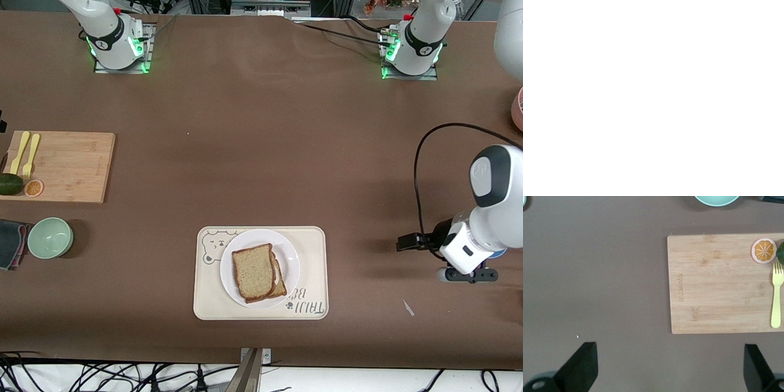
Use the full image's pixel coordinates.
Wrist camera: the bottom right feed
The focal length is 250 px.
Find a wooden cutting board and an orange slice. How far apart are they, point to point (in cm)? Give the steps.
Wooden cutting board: pixel (720, 284), depth ~ 57.2 cm
Orange slice: pixel (764, 250), depth ~ 55.0 cm
Offset in the image plane ~ 12.2 cm
Depth offset = 57.2 - 55.0 = 2.2 cm
Total distance = sqrt(offset in the image plane**2 + depth offset**2) = sqrt(12.2**2 + 2.2**2) = 12.4 cm
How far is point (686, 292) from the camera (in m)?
0.578
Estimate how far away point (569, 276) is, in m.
0.591
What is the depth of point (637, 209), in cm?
55.6
